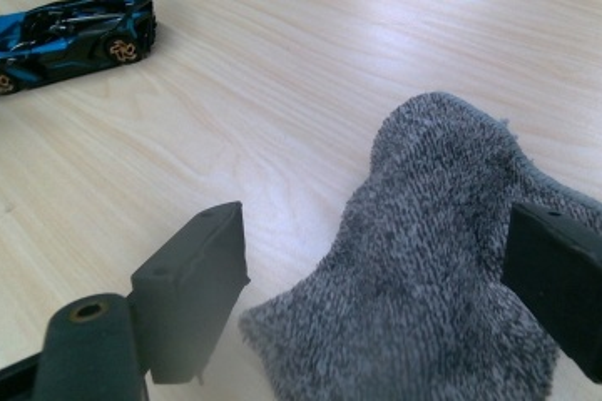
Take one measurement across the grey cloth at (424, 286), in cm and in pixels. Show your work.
Actual size ~ 9.3 cm
Edges: (342, 225), (550, 378)
Size in the image = sqrt((550 - 342)**2 + (378 - 225)**2) = 258 px
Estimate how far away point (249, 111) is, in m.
0.233
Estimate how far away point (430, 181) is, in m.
0.139
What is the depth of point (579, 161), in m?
0.191
